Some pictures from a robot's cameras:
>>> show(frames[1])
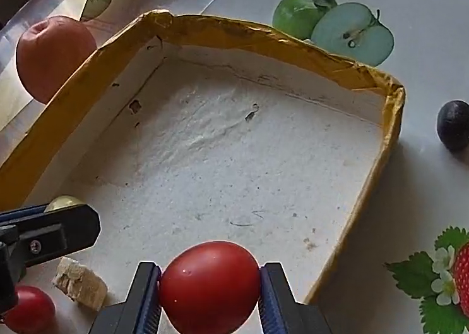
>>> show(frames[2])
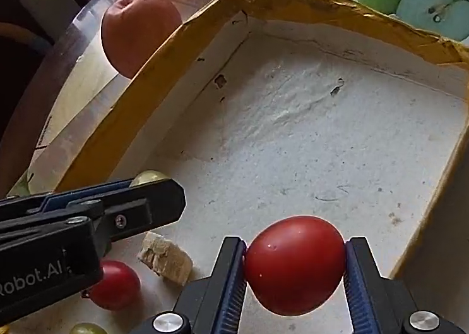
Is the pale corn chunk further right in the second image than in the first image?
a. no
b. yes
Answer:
b
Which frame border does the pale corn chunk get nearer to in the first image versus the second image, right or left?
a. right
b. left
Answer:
b
